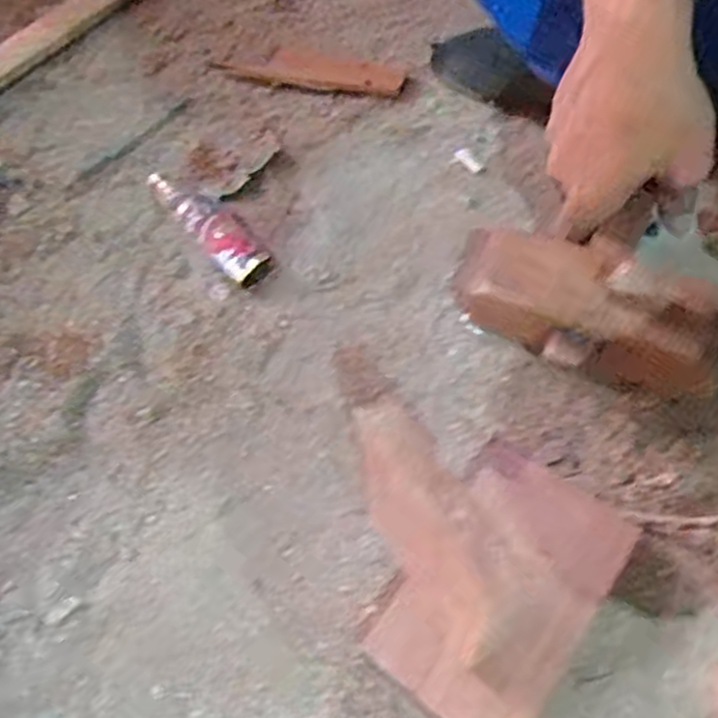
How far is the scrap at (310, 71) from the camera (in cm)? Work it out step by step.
Edges: (216, 61), (403, 88)
Real span ≈ 15.0 cm
Apparent span = √((403 − 216)² + (88 − 61)²) = 189 px
Focal length ≈ 760 px
Distance from the camera = focal length × real span ÷ apparent span = 760 × 15.0 ÷ 189 = 60.3 cm
